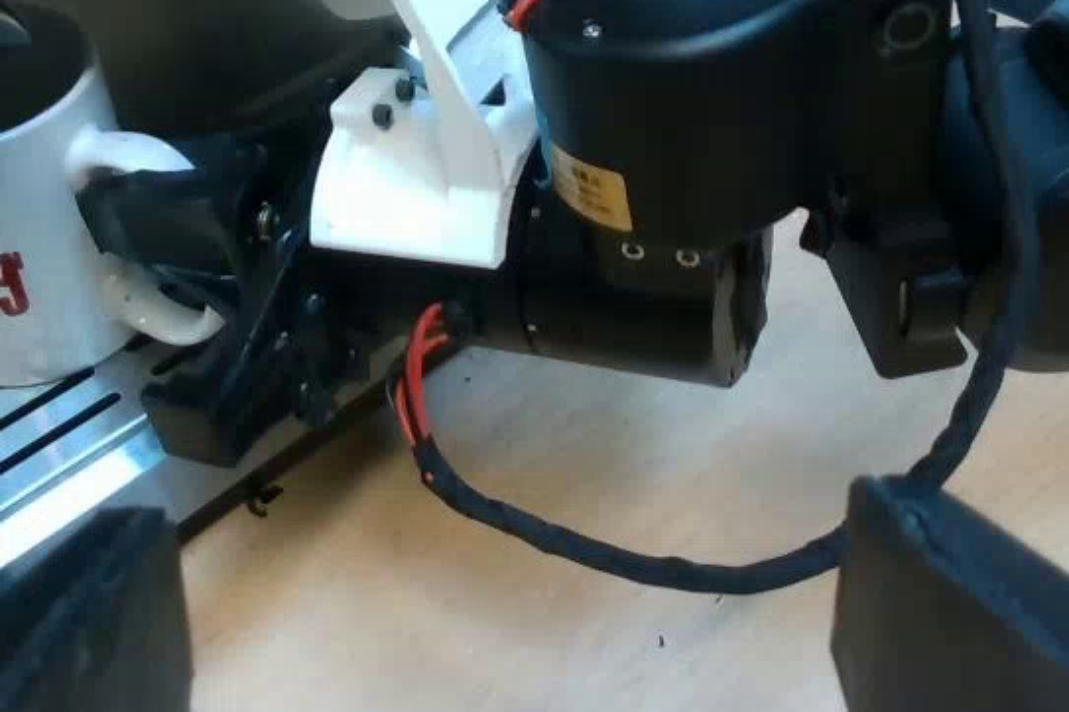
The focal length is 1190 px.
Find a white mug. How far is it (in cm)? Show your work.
Location: (52, 303)
Edges: (25, 11), (93, 364)
Apparent size = √((93 − 25)² + (364 − 11)²) = 359 px
Physical size ≈ 11.0 cm
Distance = focal length × physical size / apparent size = 1190 × 11.0 / 359 = 36.5 cm
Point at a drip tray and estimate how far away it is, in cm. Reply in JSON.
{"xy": [44, 455], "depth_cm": 36.4}
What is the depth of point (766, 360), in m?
0.468
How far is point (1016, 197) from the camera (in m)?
0.222
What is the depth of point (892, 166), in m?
0.234
